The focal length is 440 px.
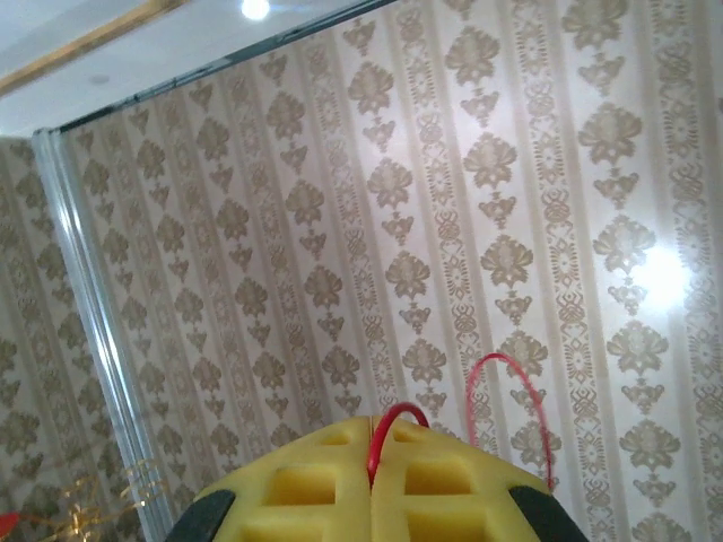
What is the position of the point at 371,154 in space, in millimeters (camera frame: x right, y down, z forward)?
(9, -167, 634)

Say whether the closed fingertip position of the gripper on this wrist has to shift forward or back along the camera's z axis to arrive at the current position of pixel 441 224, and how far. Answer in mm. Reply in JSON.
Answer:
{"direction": "forward", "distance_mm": 524}

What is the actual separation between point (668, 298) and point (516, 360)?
0.201 meters

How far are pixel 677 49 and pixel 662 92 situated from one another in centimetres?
4.5

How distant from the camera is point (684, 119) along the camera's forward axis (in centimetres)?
49.3

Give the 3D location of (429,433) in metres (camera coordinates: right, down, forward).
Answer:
(0.012, 0.030, 0.081)

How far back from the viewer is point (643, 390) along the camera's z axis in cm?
56.4

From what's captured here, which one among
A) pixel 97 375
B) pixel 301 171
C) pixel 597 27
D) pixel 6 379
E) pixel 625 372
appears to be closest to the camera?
pixel 597 27

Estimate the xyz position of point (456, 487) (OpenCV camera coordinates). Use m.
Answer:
(0.015, 0.035, 0.072)

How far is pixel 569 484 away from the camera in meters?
0.622

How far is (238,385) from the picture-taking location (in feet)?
2.650

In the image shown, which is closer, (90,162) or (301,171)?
(301,171)

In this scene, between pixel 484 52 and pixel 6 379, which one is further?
pixel 6 379

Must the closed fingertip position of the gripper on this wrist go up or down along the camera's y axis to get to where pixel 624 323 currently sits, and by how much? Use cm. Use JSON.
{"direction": "down", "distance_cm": 3.2}

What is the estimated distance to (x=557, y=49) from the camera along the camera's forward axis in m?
0.525

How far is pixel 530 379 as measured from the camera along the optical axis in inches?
24.18

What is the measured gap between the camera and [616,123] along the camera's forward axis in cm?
51.8

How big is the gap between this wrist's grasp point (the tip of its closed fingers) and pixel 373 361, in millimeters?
616

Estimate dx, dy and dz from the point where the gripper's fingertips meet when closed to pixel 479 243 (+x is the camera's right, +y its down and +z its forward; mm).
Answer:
(156, -73, 510)

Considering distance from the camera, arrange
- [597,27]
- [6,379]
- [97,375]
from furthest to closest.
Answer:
[97,375], [6,379], [597,27]

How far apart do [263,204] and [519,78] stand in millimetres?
416

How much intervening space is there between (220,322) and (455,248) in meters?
0.443

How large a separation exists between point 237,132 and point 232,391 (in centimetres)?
46.0

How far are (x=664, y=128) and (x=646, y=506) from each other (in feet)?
1.614

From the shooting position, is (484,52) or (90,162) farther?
(90,162)

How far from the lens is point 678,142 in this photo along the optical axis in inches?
19.66

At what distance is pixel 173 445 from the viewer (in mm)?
901
